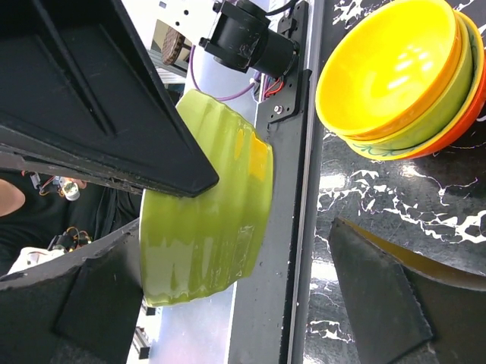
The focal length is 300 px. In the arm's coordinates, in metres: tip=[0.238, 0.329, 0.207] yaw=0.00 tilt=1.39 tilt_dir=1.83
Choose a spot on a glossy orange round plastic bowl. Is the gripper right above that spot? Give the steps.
Glossy orange round plastic bowl: pixel (468, 119)
Where the gripper would land: (430, 256)
Error right in the image ≈ 0.068 m
Error up in the image ≈ 0.082 m
Image right, in the arm's axes = (cos(yaw), sin(yaw)) = (cos(0.00), sin(0.00)) = (1.000, 0.000)
Image up, in the arm's axes = (-sin(yaw), cos(yaw)) = (0.000, 1.000)
Move = error right · image right + error up · image up = 0.068 · (1.000, 0.000) + 0.082 · (0.000, 1.000) = (0.068, 0.082) m
Target = tip + move = (0.238, 0.329) + (0.068, 0.082) = (0.306, 0.411) m
Distance to move = √(0.068² + 0.082²) = 0.107 m
Lined up (within 0.02 m)? 0.107 ≥ 0.02, so no
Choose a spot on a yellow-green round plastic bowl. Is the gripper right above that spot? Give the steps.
Yellow-green round plastic bowl: pixel (392, 66)
Where the gripper would land: (430, 256)
Error right in the image ≈ 0.037 m (measured parallel to the ground, though from here the point appears left of the landing spot)
Error up in the image ≈ 0.144 m
Image right, in the arm's axes = (cos(yaw), sin(yaw)) = (cos(0.00), sin(0.00)) = (1.000, 0.000)
Image up, in the arm's axes = (-sin(yaw), cos(yaw)) = (0.000, 1.000)
Move = error right · image right + error up · image up = 0.037 · (1.000, 0.000) + 0.144 · (0.000, 1.000) = (0.037, 0.144) m
Target = tip + move = (0.238, 0.329) + (0.037, 0.144) = (0.275, 0.473) m
Distance to move = √(0.037² + 0.144²) = 0.149 m
Lined up (within 0.02 m)? 0.149 ≥ 0.02, so no
